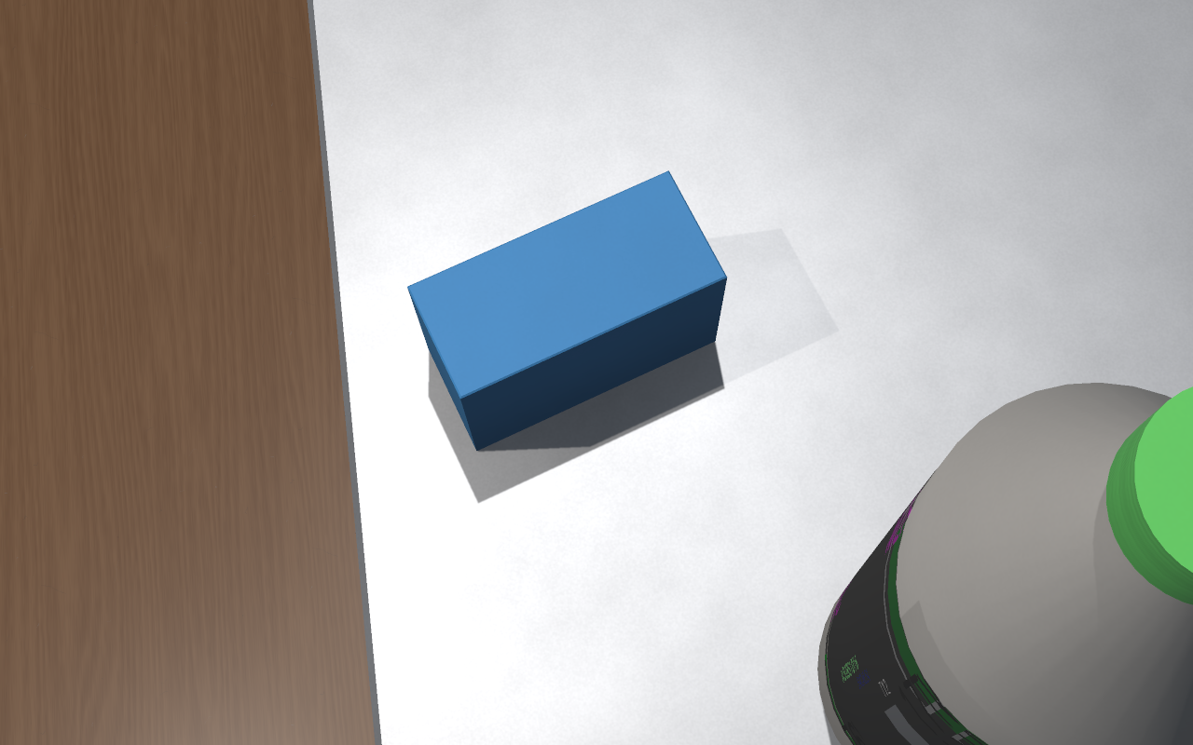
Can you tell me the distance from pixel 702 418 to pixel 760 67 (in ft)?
0.35

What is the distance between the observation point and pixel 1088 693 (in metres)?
0.25

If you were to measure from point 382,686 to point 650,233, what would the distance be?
0.440 feet

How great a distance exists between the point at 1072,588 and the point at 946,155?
0.23 metres

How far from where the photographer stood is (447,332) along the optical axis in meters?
0.38

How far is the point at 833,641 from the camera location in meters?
0.37

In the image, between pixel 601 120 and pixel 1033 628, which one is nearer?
pixel 1033 628

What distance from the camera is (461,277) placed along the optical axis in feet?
1.26

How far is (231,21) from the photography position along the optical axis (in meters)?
1.16

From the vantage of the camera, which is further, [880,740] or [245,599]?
[245,599]

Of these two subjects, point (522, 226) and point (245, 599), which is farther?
point (245, 599)

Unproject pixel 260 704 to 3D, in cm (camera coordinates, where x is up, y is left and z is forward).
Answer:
(-21.3, 21.5, 100.5)

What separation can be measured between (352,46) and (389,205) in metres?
0.05

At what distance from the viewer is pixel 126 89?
1.15m

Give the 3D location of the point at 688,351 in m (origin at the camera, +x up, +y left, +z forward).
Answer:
(0.006, -0.025, 0.425)

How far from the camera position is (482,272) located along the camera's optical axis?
384 mm

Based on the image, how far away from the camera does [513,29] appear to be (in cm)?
46.0
